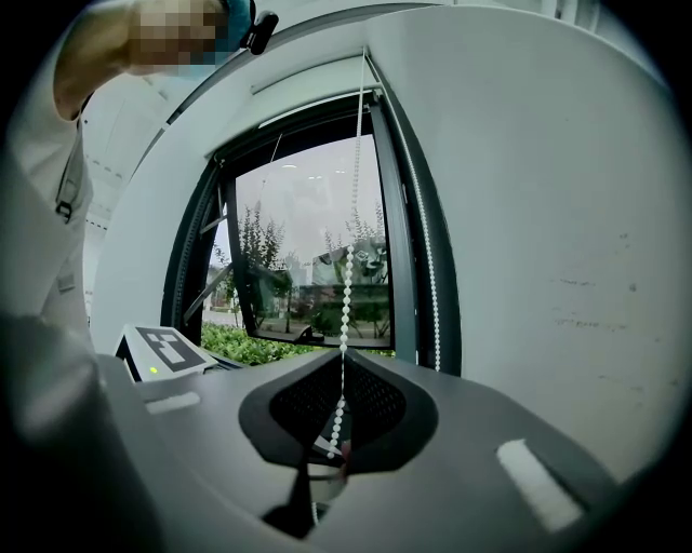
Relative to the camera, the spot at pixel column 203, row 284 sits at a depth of 0.508 metres.
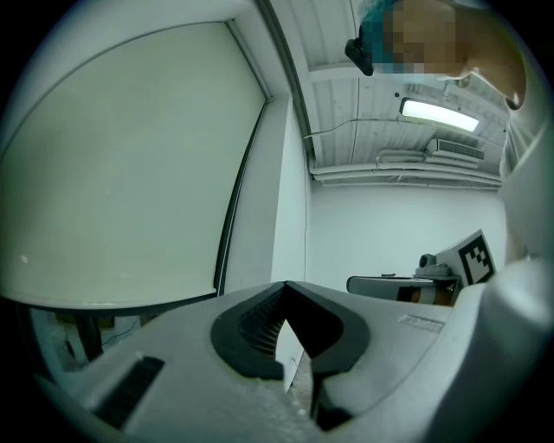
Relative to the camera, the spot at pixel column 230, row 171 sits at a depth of 0.603 metres.
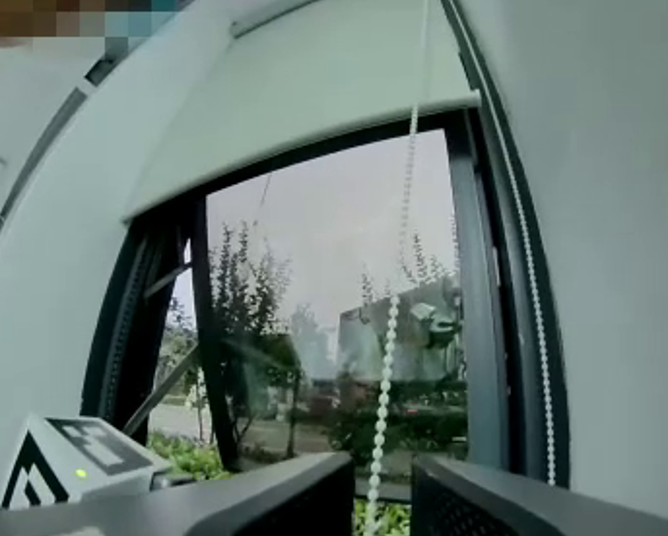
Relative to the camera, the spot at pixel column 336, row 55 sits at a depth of 0.565 metres.
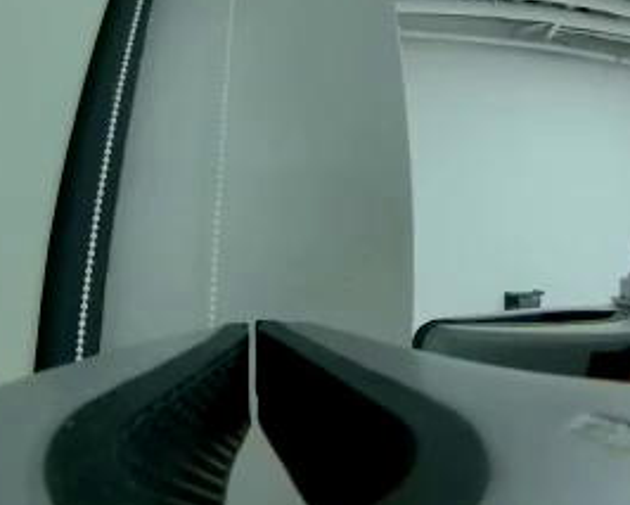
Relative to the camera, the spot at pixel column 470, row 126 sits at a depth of 1.812 metres.
